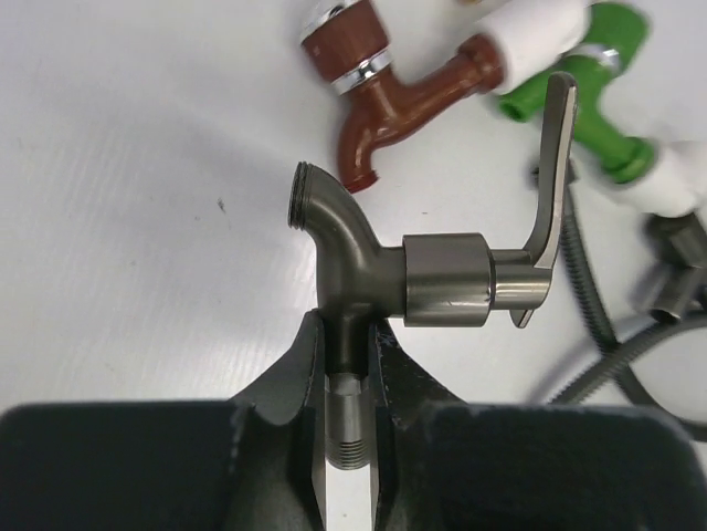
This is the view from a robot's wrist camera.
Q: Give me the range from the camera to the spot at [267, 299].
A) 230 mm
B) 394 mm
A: A
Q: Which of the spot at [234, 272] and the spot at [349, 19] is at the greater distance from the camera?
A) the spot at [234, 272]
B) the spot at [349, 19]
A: A
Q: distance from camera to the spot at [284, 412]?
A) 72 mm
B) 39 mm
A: A
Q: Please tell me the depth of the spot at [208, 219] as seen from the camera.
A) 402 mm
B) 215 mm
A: B
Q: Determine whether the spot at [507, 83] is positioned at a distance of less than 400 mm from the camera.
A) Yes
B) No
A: A
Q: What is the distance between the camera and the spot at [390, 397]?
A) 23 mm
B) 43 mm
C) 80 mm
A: C
